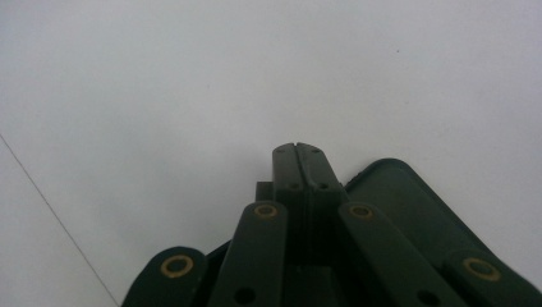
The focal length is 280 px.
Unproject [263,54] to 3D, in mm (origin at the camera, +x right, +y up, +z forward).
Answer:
(-3, 55, 152)

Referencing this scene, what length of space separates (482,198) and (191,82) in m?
0.15

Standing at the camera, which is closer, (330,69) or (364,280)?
(364,280)

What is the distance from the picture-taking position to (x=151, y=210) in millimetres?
135

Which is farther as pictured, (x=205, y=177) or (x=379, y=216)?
(x=205, y=177)

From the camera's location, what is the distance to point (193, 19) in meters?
0.16

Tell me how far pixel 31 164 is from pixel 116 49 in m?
0.08

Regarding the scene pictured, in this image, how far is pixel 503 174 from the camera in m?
0.13

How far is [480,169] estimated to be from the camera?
5.18 inches

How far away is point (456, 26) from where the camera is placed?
0.492 ft

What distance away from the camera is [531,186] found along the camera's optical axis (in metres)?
0.13

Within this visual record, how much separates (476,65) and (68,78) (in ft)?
0.73

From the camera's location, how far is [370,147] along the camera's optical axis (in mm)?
137

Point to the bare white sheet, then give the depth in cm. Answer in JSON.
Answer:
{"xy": [193, 96], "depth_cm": 14.8}

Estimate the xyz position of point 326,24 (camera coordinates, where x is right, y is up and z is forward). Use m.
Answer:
(0.032, 0.072, 0.154)

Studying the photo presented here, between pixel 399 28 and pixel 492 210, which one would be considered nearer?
pixel 492 210

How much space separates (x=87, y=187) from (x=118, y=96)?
1.98 inches

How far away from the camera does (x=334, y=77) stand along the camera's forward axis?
147mm
